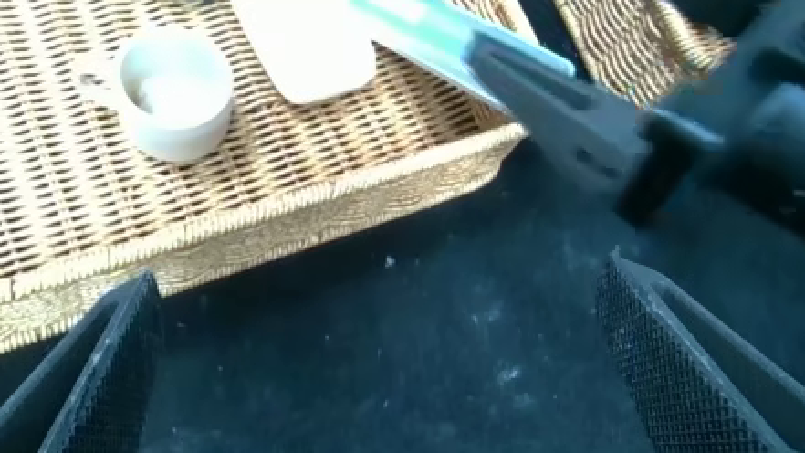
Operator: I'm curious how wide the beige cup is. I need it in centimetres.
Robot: 5.5
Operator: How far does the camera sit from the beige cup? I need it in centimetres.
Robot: 29.3
